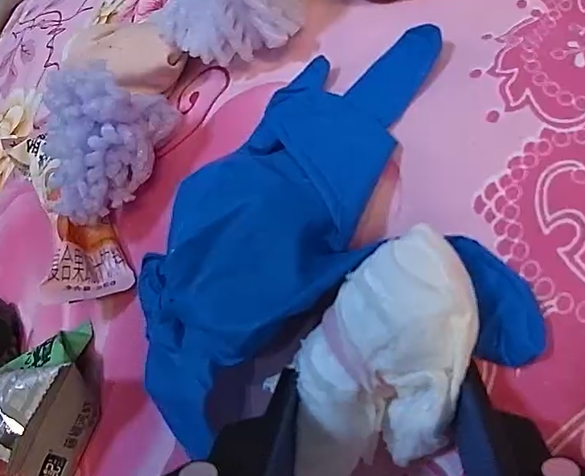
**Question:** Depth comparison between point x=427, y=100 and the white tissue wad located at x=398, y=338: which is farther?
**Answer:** Point x=427, y=100.

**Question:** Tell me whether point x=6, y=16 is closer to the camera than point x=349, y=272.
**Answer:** No.

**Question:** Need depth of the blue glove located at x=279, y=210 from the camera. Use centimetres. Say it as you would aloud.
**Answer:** Fourteen centimetres.

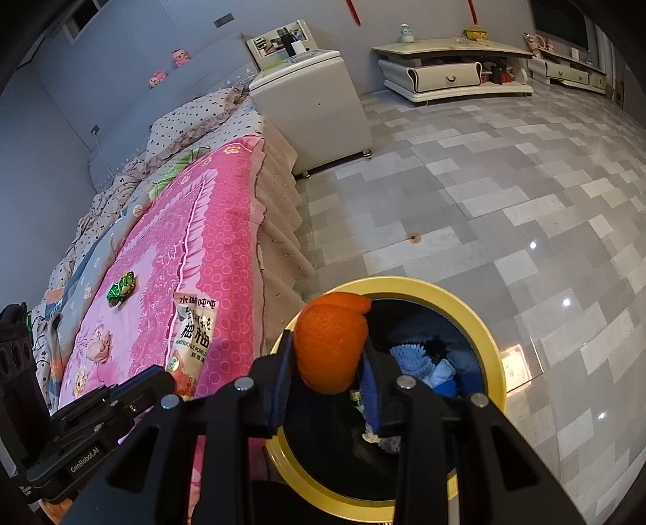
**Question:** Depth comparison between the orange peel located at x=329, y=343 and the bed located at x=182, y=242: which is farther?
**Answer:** The bed.

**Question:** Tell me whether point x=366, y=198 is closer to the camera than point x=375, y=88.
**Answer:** Yes.

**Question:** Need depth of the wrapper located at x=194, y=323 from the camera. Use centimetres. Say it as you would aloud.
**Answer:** Seventeen centimetres.

